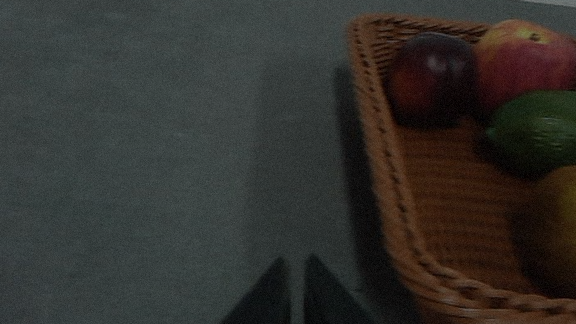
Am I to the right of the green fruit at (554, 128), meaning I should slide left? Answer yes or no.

no

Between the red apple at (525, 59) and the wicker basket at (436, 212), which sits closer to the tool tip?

the wicker basket

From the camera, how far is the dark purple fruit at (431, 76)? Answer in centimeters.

36.9 centimetres

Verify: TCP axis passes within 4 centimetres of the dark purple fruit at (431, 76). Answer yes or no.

no

